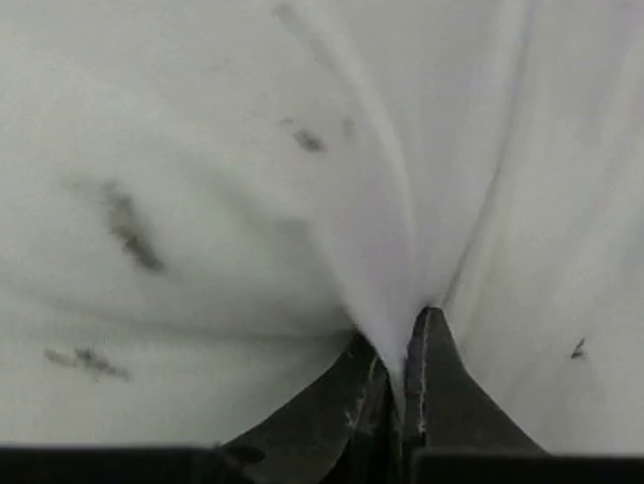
What is the depth value of the spot at pixel x=635, y=466 in cm?
3.2 cm
Tell which is farther away: the spot at pixel x=124, y=459 or the spot at pixel x=366, y=355.
the spot at pixel x=366, y=355
What's the distance from my viewpoint to the spot at pixel x=313, y=461 in cm?
7.2 cm
Identify the one closer to the camera: the spot at pixel x=110, y=457 or the spot at pixel x=319, y=450.
the spot at pixel x=110, y=457
In three-dimensional space, how far apart are the spot at pixel x=366, y=355 and the spot at pixel x=319, y=450 in cm?
3.6 cm
